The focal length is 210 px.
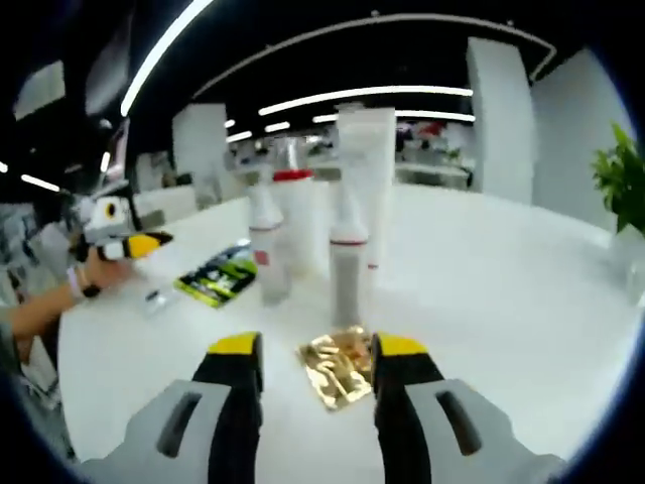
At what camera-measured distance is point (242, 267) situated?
0.997ft

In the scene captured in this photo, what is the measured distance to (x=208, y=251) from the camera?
39.8cm

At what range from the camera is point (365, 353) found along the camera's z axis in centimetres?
15.7

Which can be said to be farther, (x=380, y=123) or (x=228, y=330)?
(x=228, y=330)

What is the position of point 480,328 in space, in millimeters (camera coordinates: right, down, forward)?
(159, 85, 155)

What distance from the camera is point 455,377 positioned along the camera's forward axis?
0.12m

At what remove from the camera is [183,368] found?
14.2cm

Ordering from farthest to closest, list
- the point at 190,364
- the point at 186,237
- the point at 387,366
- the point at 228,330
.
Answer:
the point at 186,237, the point at 228,330, the point at 190,364, the point at 387,366

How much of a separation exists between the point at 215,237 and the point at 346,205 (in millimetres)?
423

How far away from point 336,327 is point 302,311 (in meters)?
0.04

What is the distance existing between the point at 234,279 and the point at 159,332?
0.418 ft

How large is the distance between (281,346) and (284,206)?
144mm

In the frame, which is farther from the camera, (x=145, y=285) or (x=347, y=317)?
(x=145, y=285)

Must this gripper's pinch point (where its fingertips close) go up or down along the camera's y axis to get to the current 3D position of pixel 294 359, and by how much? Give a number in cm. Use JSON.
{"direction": "down", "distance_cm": 4.3}

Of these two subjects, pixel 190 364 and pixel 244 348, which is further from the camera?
pixel 190 364

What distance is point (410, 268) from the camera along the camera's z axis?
279mm

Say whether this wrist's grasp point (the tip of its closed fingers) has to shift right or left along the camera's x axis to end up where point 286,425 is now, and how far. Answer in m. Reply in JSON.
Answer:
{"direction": "left", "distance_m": 0.034}

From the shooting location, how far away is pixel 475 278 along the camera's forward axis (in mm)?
231

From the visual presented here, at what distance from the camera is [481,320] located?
0.17 metres

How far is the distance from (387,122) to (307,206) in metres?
0.12

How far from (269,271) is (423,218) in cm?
42.1

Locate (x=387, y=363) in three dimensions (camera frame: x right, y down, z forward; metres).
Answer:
(0.028, 0.051, 0.077)

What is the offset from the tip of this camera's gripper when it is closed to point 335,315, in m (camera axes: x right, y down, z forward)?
(0.003, 0.011, 0.061)

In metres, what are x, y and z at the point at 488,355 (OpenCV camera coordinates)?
(0.148, 0.099, 0.124)

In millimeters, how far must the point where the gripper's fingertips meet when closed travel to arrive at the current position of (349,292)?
48

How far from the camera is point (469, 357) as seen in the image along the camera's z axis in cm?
13.0

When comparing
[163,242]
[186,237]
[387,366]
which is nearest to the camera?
[387,366]
